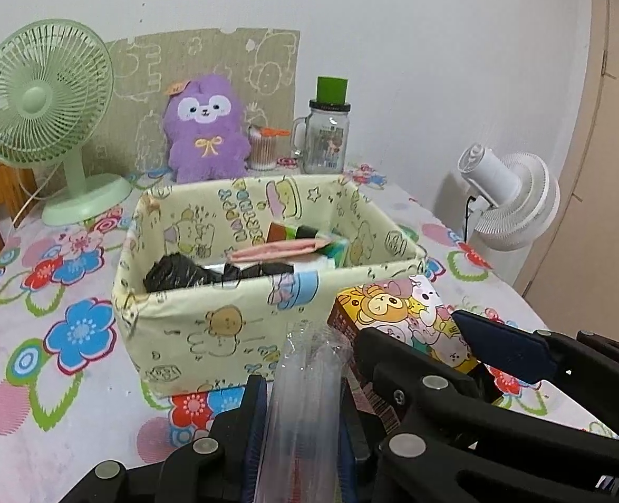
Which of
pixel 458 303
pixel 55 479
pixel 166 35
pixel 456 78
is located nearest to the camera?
pixel 55 479

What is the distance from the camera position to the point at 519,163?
707 millimetres

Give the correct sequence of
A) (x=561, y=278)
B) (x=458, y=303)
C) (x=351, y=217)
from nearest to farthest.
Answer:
(x=351, y=217)
(x=458, y=303)
(x=561, y=278)

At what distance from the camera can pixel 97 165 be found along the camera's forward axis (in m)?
0.535

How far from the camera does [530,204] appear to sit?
0.634 metres

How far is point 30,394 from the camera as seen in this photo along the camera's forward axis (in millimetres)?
174

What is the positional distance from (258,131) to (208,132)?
0.108 metres

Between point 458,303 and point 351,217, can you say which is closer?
point 351,217

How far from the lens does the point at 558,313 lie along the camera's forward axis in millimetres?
1005

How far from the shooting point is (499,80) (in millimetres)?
724

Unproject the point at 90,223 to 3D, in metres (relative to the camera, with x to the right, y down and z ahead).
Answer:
(-0.324, -0.054, 0.406)

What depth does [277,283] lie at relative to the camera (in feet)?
0.547

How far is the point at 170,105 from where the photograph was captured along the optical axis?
1.600 ft

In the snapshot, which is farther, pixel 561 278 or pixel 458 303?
pixel 561 278

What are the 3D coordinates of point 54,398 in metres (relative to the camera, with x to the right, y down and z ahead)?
(-0.204, 0.108, 0.178)

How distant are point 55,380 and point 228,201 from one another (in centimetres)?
22.1

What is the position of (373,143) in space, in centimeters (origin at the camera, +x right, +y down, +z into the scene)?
(14.9, -25.7, 72.9)

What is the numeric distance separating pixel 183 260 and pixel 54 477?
18.4 cm

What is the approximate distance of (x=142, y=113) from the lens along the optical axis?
1.718 feet

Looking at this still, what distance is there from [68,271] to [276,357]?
0.291 m

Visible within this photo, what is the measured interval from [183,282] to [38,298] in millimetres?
233

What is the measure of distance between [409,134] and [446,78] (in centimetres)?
19.0
